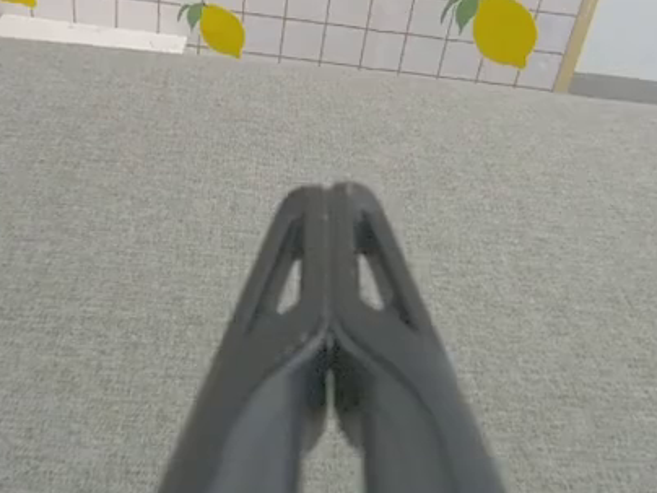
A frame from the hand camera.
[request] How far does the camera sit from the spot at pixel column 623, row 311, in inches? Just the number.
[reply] 11.6
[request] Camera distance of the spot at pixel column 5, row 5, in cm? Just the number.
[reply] 86.5
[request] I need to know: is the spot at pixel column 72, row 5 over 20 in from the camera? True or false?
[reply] True.
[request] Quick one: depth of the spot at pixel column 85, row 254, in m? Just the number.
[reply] 0.276
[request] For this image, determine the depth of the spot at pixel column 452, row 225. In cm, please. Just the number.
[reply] 32.0
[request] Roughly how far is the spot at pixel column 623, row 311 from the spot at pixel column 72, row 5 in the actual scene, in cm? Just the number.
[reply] 75.4
